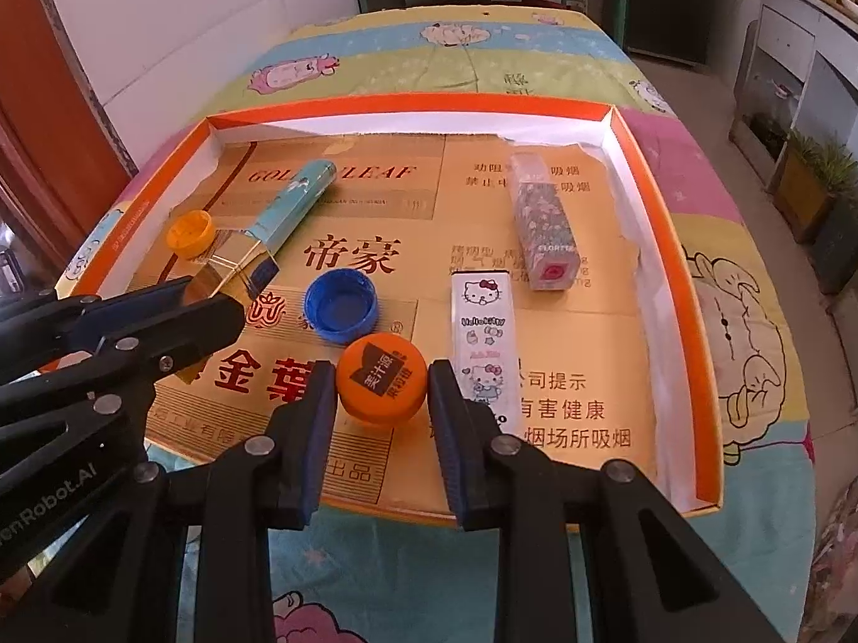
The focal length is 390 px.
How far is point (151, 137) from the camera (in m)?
0.335
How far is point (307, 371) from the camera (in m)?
0.155
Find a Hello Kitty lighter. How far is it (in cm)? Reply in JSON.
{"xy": [484, 359], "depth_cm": 13.4}
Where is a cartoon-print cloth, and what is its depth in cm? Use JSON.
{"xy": [355, 582], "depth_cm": 10.0}
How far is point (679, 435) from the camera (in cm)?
10.1
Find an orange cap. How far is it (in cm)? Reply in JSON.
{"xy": [379, 373], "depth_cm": 11.8}
